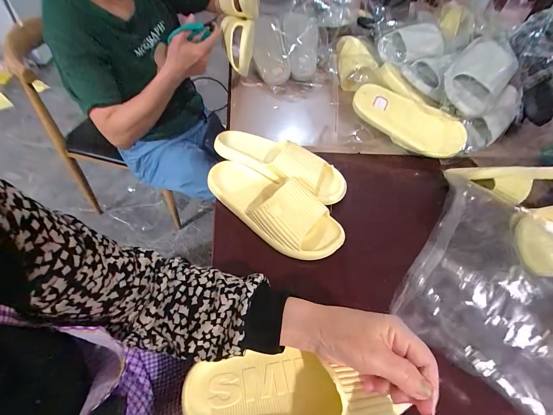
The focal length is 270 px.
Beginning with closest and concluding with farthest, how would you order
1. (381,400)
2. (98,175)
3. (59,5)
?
(381,400) < (59,5) < (98,175)

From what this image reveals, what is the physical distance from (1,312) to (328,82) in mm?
811

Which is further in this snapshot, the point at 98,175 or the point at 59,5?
the point at 98,175

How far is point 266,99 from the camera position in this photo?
678mm

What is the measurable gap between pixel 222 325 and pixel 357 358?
5.56 inches

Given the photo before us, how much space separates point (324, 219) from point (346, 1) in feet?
2.687

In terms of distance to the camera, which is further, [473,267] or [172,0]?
[172,0]

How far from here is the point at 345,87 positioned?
76.7 cm

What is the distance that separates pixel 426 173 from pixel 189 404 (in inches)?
24.35

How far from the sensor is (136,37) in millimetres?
654

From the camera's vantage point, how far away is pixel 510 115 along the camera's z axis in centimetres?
61.4

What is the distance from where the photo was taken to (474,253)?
38.6 cm

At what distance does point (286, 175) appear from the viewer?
0.468 meters

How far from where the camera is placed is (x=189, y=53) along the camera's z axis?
0.596 meters

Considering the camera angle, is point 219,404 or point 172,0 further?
point 172,0

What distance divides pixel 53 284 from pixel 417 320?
365mm

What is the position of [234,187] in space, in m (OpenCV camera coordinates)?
(-0.075, -0.035, 0.475)

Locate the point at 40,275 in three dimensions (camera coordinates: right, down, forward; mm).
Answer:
(-190, 54, 216)

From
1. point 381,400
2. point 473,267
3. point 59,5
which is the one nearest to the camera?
point 381,400

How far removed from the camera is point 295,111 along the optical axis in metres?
0.696

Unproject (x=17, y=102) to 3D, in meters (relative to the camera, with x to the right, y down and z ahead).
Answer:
(-1.675, -0.681, 1.742)

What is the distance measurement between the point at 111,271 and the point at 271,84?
64.5 cm

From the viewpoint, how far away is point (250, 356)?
31.4 centimetres
